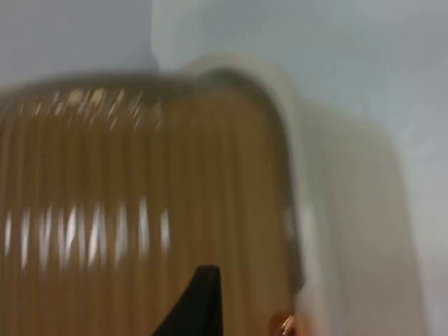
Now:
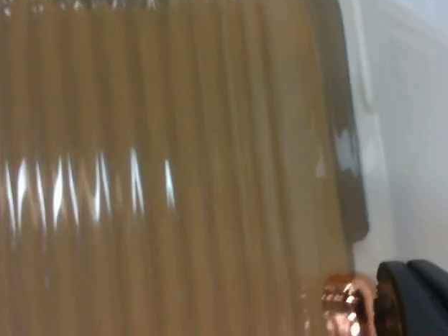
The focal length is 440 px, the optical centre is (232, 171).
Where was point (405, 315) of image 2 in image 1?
on the gripper
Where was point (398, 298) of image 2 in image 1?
on the gripper
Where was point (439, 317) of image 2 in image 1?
on the gripper
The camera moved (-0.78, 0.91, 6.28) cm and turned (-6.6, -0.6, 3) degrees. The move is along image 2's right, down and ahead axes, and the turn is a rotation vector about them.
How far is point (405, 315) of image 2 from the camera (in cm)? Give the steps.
Match in image 1: it moves with the camera, so can't triangulate
Estimated depth ≈ 11.5 cm
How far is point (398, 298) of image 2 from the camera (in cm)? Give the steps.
Match in image 1: it moves with the camera, so can't triangulate
Estimated depth ≈ 12.0 cm
